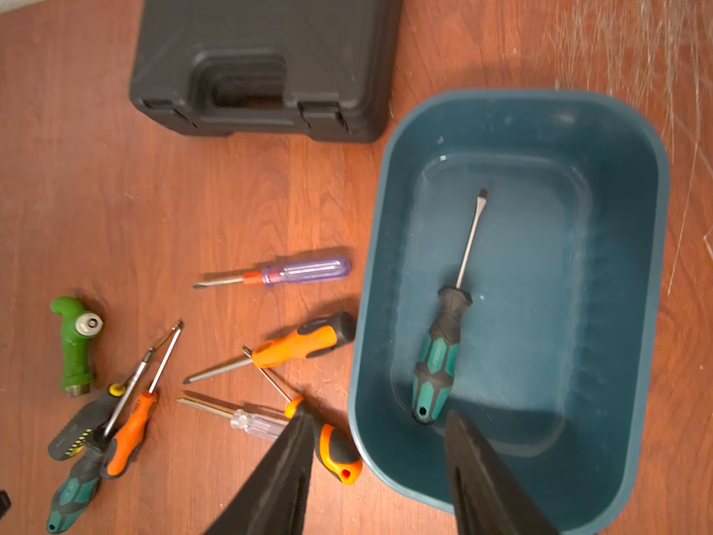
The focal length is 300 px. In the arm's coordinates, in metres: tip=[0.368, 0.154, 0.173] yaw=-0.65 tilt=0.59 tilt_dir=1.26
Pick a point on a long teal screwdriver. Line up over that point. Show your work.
Long teal screwdriver: pixel (436, 366)
Spot straight below the gripper: (425, 353)
Gap right in the image: about 0.007 m
Gap up in the image: about -0.008 m
Image right, in the arm's axes = (cos(yaw), sin(yaw)) = (cos(-0.65), sin(-0.65)) = (0.796, -0.605)
Image up, in the arm's axes = (-sin(yaw), cos(yaw)) = (0.605, 0.796)
Move = gap right * image right + gap up * image up = 0.007 * (0.796, -0.605) + (-0.008) * (0.605, 0.796) = (0.001, -0.011) m
Goal = tip + move = (0.368, 0.154) + (0.001, -0.011) = (0.369, 0.143) m
Length of the move = sqrt(0.001^2 + (-0.011)^2) = 0.011 m
Lined up to begin with (within 0.02 m)? 0.011 < 0.02, so yes
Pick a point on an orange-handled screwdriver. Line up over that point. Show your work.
Orange-handled screwdriver: pixel (124, 446)
Spot straight below the gripper: (425, 353)
Gap right in the image: about -0.299 m
Gap up in the image: about -0.101 m
Image right, in the arm's axes = (cos(yaw), sin(yaw)) = (cos(-0.65), sin(-0.65)) = (0.796, -0.605)
Image up, in the arm's axes = (-sin(yaw), cos(yaw)) = (0.605, 0.796)
Move = gap right * image right + gap up * image up = -0.299 * (0.796, -0.605) + (-0.101) * (0.605, 0.796) = (-0.299, 0.100) m
Goal = tip + move = (0.368, 0.154) + (-0.299, 0.100) = (0.069, 0.254) m
Length of the move = sqrt((-0.299)^2 + 0.100^2) = 0.315 m
Lined up to begin with (within 0.02 m)? 0.315 >= 0.02, so no
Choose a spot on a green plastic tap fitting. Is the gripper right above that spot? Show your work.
Green plastic tap fitting: pixel (82, 324)
Spot straight below the gripper: (425, 353)
Gap right in the image: about -0.360 m
Gap up in the image: about 0.010 m
Image right, in the arm's axes = (cos(yaw), sin(yaw)) = (cos(-0.65), sin(-0.65)) = (0.796, -0.605)
Image up, in the arm's axes = (-sin(yaw), cos(yaw)) = (0.605, 0.796)
Move = gap right * image right + gap up * image up = -0.360 * (0.796, -0.605) + 0.010 * (0.605, 0.796) = (-0.281, 0.226) m
Goal = tip + move = (0.368, 0.154) + (-0.281, 0.226) = (0.087, 0.380) m
Length of the move = sqrt((-0.281)^2 + 0.226^2) = 0.361 m
Lined up (within 0.02 m)? 0.361 >= 0.02, so no
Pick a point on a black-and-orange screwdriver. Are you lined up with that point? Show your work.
Black-and-orange screwdriver: pixel (338, 455)
Spot straight below the gripper: (425, 353)
Gap right in the image: about -0.070 m
Gap up in the image: about -0.077 m
Image right, in the arm's axes = (cos(yaw), sin(yaw)) = (cos(-0.65), sin(-0.65)) = (0.796, -0.605)
Image up, in the arm's axes = (-sin(yaw), cos(yaw)) = (0.605, 0.796)
Move = gap right * image right + gap up * image up = -0.070 * (0.796, -0.605) + (-0.077) * (0.605, 0.796) = (-0.102, -0.019) m
Goal = tip + move = (0.368, 0.154) + (-0.102, -0.019) = (0.266, 0.135) m
Length of the move = sqrt((-0.102)^2 + (-0.019)^2) = 0.104 m
Lined up (within 0.02 m)? 0.104 >= 0.02, so no
